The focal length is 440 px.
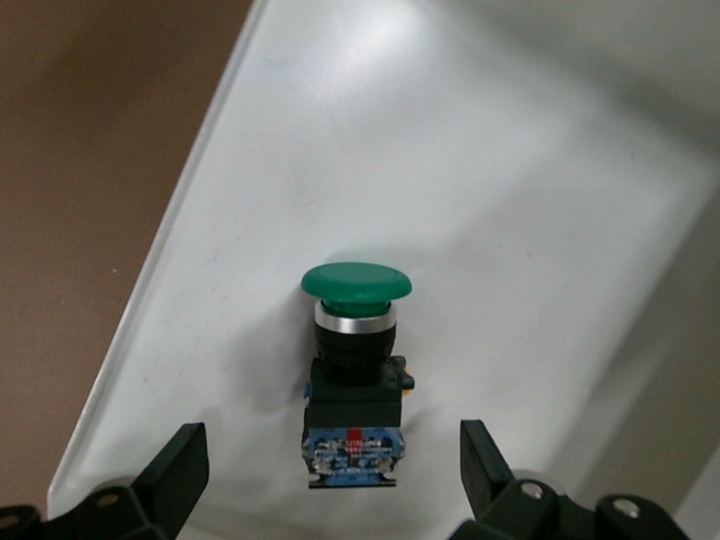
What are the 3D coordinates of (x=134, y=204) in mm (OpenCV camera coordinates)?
(-126, -37, 238)

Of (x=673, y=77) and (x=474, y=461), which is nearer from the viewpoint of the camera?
(x=474, y=461)

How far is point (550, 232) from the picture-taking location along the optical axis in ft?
0.585

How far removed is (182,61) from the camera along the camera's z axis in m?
0.227

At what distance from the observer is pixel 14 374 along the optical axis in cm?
25.0

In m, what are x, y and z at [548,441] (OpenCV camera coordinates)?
(0.083, 0.076, 0.193)

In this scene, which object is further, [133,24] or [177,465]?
[133,24]

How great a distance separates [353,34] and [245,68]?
0.042 metres

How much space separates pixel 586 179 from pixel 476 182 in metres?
0.046

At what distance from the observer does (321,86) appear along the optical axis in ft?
0.531

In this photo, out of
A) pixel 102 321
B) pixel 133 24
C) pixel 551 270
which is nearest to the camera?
pixel 551 270

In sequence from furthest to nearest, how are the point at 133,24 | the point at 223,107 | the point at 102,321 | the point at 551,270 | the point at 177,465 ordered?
the point at 102,321 > the point at 133,24 > the point at 551,270 > the point at 223,107 > the point at 177,465

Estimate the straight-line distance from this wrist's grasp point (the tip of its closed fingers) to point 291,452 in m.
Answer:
0.035

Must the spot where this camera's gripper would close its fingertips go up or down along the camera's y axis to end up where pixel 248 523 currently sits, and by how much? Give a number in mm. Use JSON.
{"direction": "down", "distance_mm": 52}

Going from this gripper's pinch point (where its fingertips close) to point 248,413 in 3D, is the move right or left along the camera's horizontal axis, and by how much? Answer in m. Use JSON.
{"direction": "left", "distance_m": 0.037}

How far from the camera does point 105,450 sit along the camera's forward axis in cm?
17.6

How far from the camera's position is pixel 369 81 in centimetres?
16.3

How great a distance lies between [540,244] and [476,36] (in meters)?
0.085

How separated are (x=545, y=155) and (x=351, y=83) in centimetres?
8.2

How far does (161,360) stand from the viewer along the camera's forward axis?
0.173 metres

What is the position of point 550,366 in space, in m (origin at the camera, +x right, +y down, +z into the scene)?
(0.081, 0.041, 0.187)

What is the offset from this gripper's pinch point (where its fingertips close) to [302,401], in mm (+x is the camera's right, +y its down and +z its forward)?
(-14, -6, 17)

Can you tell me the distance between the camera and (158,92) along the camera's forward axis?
0.229 metres

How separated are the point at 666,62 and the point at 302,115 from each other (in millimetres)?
145

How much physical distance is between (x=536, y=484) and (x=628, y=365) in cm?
11.4

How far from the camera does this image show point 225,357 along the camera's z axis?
17.5 centimetres
